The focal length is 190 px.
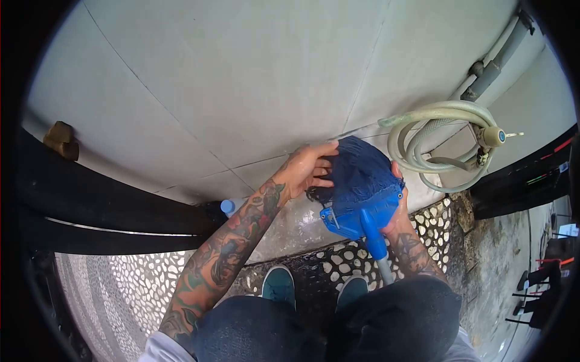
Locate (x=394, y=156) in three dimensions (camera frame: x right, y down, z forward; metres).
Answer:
(0.230, -0.060, 0.410)

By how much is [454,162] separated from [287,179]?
0.426 meters

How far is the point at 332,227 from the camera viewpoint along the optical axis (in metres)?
0.372

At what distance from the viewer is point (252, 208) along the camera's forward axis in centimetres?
28.1

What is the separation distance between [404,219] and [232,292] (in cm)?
56.8

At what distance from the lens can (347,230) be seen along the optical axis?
0.365m

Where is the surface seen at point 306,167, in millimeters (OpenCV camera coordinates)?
(9, -22, 309)

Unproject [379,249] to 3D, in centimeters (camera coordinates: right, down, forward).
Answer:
(16.1, 14.1, 33.7)

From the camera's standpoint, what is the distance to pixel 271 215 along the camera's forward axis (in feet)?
0.985

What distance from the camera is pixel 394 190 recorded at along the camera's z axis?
0.309 meters

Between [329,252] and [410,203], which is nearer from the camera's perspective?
[329,252]

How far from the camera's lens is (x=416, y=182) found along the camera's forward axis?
64.7 cm

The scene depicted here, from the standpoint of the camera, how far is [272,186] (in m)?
0.296

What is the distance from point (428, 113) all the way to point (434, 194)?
1.912 feet

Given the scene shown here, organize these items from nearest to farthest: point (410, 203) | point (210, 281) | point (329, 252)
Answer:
point (210, 281) < point (329, 252) < point (410, 203)

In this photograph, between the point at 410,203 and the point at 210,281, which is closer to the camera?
the point at 210,281

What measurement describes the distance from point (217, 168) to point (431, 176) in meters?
0.791

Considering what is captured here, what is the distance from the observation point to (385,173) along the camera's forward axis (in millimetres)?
325

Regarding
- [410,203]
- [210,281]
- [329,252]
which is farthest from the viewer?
[410,203]

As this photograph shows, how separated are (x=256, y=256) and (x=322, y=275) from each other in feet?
0.771

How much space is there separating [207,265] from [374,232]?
0.309m

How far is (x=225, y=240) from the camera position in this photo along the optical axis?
0.842ft
